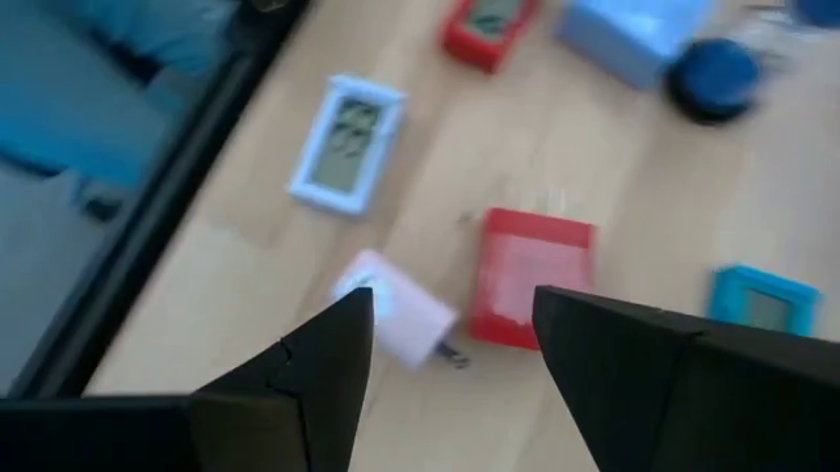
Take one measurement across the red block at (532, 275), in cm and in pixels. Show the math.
True size ~ 5.4 cm
Endpoints: (520, 346), (543, 215)
Size in pixels = sqrt((543 - 520)**2 + (346 - 215)**2) = 133 px
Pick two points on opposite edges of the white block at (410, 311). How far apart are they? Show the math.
True size ~ 2.7 cm
Endpoints: (383, 348), (426, 292)
Size in pixels = sqrt((426 - 383)**2 + (348 - 292)**2) = 71 px
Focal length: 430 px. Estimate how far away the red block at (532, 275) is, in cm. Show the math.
Distance from the camera = focal length * true size / size in pixels = 430 * 5.4 / 133 = 17.5 cm
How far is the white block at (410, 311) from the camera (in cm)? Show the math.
Distance from the camera = focal length * true size / size in pixels = 430 * 2.7 / 71 = 16.4 cm
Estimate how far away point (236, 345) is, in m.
0.20
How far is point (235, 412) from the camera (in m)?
0.04
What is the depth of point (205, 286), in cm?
20.2
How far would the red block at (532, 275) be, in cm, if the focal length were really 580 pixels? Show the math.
Distance from the camera = focal length * true size / size in pixels = 580 * 5.4 / 133 = 23.5 cm
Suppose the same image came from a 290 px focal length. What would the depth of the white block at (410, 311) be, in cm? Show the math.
Distance from the camera = focal length * true size / size in pixels = 290 * 2.7 / 71 = 11.0 cm
